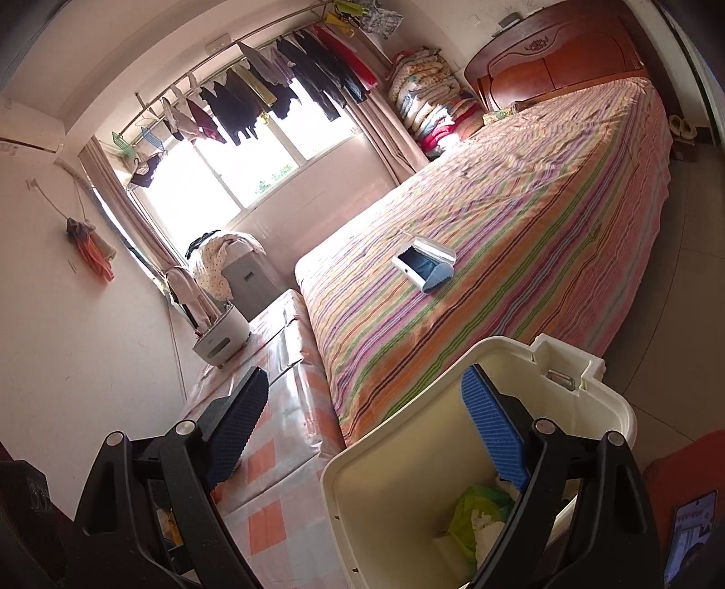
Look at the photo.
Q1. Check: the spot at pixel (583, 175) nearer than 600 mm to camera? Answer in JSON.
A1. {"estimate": true}

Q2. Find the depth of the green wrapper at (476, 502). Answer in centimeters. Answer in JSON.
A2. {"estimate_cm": 25.7}

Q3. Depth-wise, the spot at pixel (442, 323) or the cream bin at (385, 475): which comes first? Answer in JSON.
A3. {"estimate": "cream bin at (385, 475)"}

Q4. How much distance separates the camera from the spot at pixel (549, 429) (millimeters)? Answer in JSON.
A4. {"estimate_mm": 62}

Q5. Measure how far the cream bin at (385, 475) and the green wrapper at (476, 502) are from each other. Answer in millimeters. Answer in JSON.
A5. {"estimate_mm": 148}

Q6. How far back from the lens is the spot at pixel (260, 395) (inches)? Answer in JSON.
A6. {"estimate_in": 3.9}

